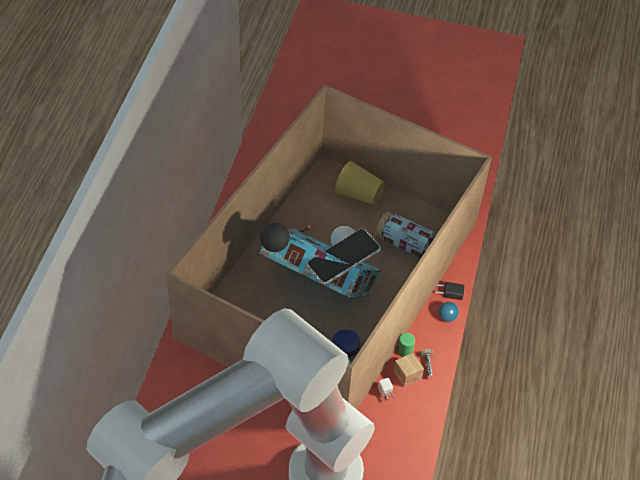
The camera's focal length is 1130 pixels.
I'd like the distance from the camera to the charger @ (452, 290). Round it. Roughly 2.4 metres.
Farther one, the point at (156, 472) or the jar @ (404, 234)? The jar @ (404, 234), I'd say.
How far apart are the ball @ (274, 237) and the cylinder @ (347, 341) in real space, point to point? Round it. Roughly 0.3 metres in a straight line.
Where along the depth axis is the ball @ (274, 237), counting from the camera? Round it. Approximately 2.2 metres.
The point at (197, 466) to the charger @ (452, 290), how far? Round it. Straight line: 0.6 metres.
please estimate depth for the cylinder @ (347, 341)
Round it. Close to 2.3 metres.
